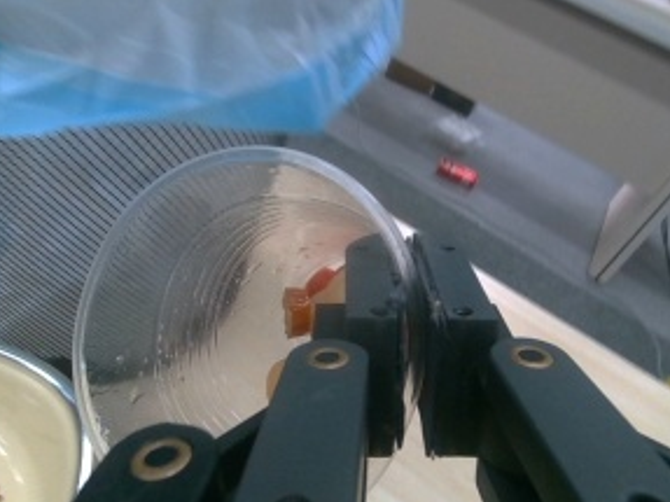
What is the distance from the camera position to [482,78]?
1477 millimetres

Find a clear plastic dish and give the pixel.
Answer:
(208,311)

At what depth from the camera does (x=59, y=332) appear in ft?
0.807

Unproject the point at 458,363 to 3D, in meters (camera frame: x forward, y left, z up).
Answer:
(0.077, -0.019, -0.017)

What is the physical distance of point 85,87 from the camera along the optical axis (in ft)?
0.454

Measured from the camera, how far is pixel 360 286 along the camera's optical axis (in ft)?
0.292

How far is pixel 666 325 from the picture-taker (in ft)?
5.023

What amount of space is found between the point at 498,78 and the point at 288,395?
1560 mm

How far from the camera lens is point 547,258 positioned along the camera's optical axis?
5.286 feet

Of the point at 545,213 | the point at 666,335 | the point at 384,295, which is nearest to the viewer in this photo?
the point at 384,295

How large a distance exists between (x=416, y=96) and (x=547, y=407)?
2.227 metres

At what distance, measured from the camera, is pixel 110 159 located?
190 millimetres

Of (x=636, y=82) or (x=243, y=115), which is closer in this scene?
(x=243, y=115)

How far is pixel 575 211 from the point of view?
1861 millimetres

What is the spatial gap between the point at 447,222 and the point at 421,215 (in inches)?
3.43

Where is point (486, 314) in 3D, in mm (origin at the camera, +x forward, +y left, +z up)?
(77, -23, -10)

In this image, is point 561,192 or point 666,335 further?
point 561,192

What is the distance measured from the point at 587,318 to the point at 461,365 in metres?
1.564
